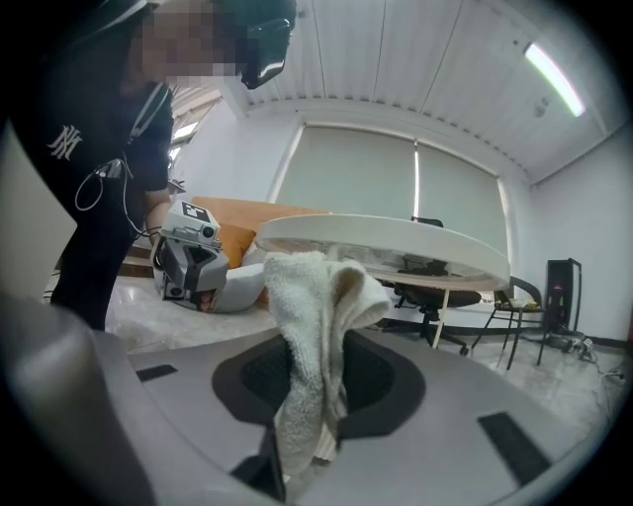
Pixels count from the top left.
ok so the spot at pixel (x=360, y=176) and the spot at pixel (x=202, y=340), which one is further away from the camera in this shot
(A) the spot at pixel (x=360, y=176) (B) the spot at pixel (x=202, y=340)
(A)
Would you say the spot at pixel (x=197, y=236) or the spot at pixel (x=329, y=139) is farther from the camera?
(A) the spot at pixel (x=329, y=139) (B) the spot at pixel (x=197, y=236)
(A)
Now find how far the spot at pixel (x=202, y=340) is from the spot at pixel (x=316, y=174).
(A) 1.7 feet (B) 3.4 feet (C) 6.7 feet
(C)
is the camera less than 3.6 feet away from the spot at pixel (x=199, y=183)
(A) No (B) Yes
(A)
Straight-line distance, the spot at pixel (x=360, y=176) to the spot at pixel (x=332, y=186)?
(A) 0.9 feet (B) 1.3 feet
(B)
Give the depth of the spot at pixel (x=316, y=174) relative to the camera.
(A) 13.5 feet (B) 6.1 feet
(B)
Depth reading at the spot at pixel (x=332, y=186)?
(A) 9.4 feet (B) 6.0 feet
(B)
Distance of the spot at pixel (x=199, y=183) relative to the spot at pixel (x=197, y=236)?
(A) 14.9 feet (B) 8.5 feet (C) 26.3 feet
(B)
